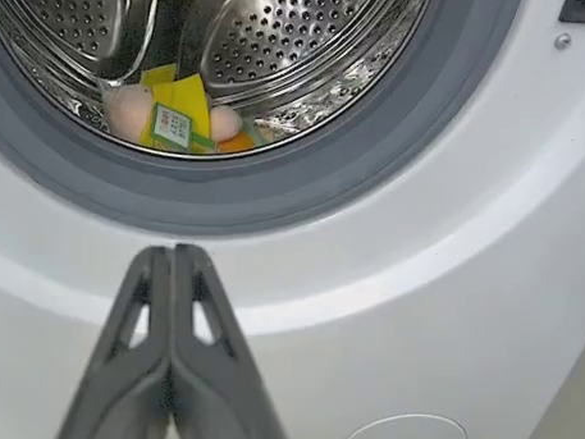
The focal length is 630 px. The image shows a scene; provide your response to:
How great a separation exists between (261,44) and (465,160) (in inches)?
15.68

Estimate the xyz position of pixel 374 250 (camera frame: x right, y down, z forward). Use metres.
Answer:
(0.055, 0.022, 0.463)

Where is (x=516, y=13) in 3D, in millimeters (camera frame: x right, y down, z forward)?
(125, -118, 383)

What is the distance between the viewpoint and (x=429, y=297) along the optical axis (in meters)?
0.47

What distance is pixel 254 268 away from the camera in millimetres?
461

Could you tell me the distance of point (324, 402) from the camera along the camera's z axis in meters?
0.53

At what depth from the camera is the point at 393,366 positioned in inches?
20.18

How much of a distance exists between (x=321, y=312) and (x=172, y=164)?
16.2 cm

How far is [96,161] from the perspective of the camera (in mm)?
431

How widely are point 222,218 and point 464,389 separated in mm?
257

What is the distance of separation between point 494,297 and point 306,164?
0.549ft

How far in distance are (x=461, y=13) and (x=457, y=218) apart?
0.14m

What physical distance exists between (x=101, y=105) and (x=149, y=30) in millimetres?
222

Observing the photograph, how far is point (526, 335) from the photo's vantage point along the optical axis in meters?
0.51

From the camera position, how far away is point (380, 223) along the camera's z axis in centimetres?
45.2

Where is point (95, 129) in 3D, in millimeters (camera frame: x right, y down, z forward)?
(-157, -71, 477)

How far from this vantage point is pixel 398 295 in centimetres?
46.7

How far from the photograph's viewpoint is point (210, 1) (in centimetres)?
71.8
